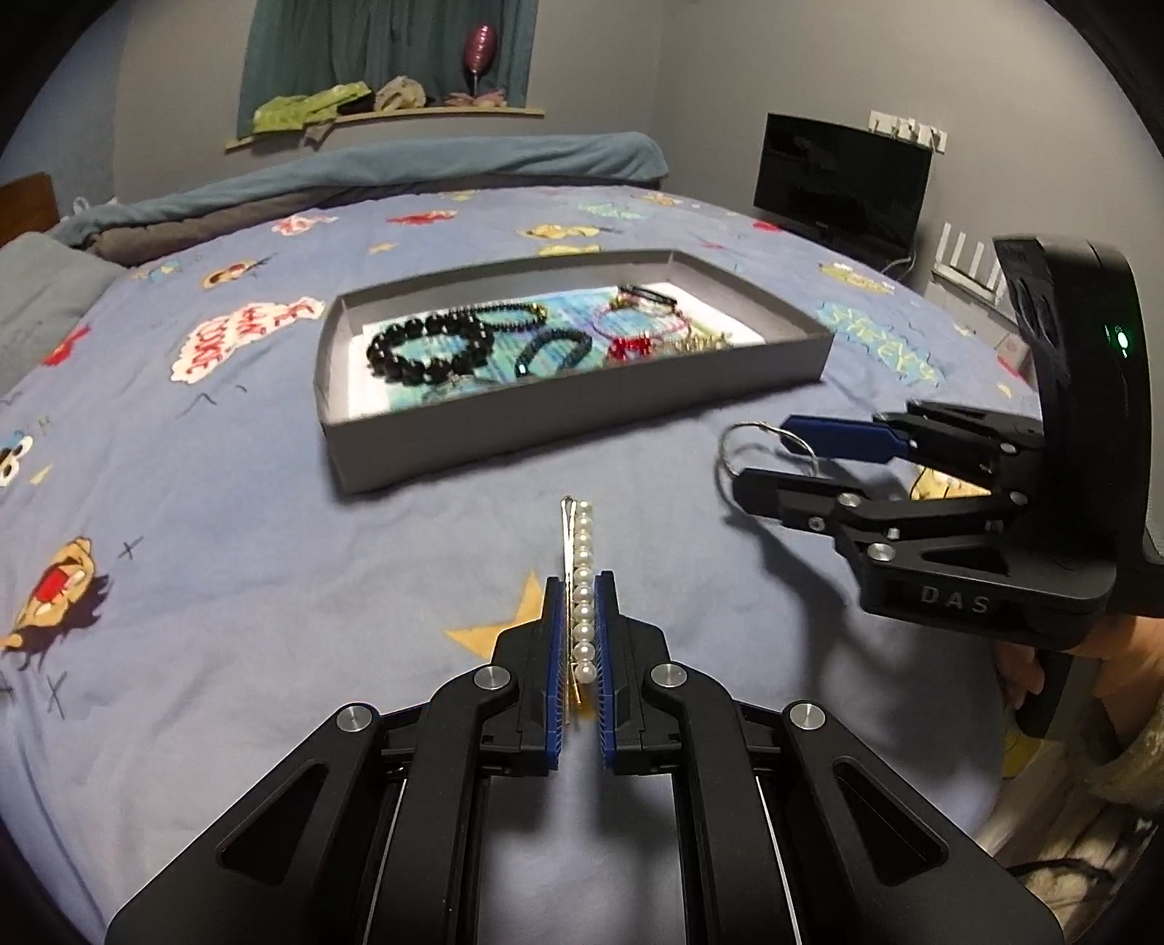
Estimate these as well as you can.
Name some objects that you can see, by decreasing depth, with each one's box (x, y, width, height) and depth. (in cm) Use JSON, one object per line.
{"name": "black television", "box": [754, 114, 178, 154], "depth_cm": 107.7}
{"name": "blue blanket", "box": [53, 132, 615, 115], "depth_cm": 105.9}
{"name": "black bead bracelet", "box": [448, 302, 101, 31], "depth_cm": 31.0}
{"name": "black bead bracelet", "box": [514, 328, 79, 51], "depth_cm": 27.2}
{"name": "black bead bracelet", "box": [367, 312, 127, 73], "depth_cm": 26.5}
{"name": "gray box", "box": [315, 249, 517, 245], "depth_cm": 16.3}

